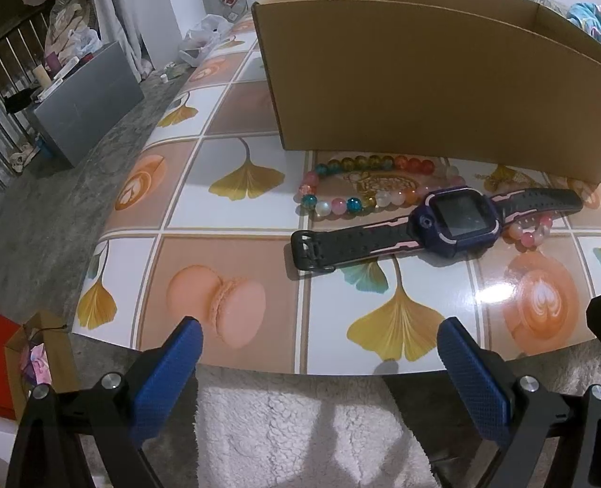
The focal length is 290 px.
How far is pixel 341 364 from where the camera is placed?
0.431ft

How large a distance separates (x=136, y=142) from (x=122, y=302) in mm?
1225

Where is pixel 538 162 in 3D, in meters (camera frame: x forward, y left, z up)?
(0.170, -0.192, 0.066)

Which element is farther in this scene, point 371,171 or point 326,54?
point 371,171

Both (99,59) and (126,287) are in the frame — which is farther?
(99,59)

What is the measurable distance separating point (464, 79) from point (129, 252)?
240 millimetres

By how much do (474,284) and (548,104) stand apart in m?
0.140

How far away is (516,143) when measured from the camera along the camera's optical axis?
0.165 meters

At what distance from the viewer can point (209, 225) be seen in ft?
0.594

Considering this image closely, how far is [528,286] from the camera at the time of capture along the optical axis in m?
0.132

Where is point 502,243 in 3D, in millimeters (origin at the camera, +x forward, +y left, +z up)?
(148, -124, 0)

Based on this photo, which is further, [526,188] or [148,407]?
[526,188]

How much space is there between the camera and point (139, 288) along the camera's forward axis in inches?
6.39

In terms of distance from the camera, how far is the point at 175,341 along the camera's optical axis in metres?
0.089

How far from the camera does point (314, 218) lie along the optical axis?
0.176 meters

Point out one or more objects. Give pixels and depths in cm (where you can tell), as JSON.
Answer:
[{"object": "watch", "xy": [453, 219], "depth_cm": 14.6}, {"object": "pink bead bracelet", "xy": [531, 230]}, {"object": "cardboard box", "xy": [448, 78], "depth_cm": 13.1}]

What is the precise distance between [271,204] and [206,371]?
109 millimetres

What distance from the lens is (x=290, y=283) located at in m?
0.155
